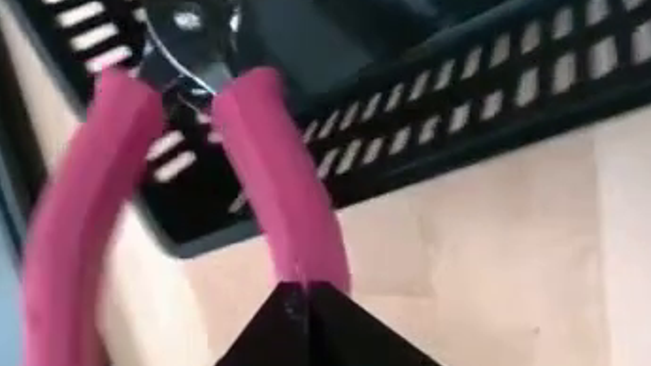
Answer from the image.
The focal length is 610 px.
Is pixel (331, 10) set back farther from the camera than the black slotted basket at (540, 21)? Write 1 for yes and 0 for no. 1
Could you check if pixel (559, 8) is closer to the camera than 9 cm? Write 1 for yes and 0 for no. 0
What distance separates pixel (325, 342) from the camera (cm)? 8.4 cm.
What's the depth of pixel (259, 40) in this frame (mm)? 183 mm.
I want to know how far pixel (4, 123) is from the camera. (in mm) 238 mm.
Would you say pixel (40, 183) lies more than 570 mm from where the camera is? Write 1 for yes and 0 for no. 0
